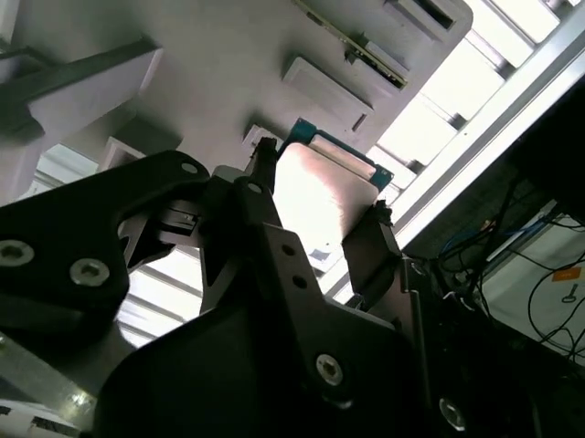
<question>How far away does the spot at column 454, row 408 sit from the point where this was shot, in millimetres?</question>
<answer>68 millimetres.</answer>
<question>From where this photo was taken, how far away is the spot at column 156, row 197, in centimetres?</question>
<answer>9.2 centimetres.</answer>
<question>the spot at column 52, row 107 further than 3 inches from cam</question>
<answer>Yes</answer>
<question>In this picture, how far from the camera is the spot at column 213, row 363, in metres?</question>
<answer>0.063 metres from the camera.</answer>
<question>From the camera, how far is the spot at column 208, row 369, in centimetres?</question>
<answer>The camera is 6.2 centimetres from the spot at column 208, row 369.</answer>
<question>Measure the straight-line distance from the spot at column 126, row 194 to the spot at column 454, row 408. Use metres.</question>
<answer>Roughly 0.083 metres in a straight line.</answer>
